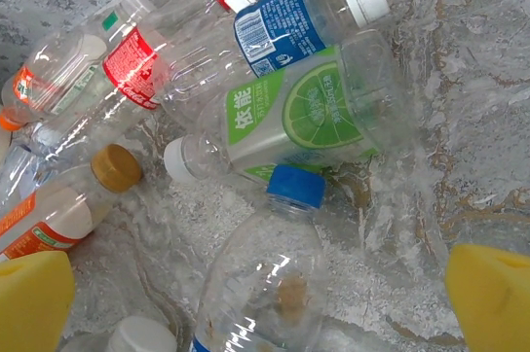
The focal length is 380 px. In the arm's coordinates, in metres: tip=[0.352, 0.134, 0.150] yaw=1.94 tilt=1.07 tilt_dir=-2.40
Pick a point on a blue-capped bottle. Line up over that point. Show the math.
Blue-capped bottle: pixel (261, 306)
Spot straight below the gripper: (408, 299)
Gap right in the picture ~ -0.056 m
Gap up in the picture ~ -0.002 m
Picture right, in the arm's axes = (cos(yaw), sin(yaw)) = (cos(1.94), sin(1.94)) = (-0.361, 0.933)
Picture up, in the arm's axes = (-sin(yaw), cos(yaw)) = (-0.933, -0.361)
Move = gap right * picture right + gap up * picture up = -0.056 * (-0.361, 0.933) + (-0.002) * (-0.933, -0.361) = (0.022, -0.052) m
New position = tip + move = (0.352, 0.134) + (0.022, -0.052) = (0.374, 0.082) m
Distance to move = sqrt(0.022**2 + (-0.052)**2) = 0.056 m
Lined up to begin with (within 0.02 m)? 0.056 >= 0.02, so no
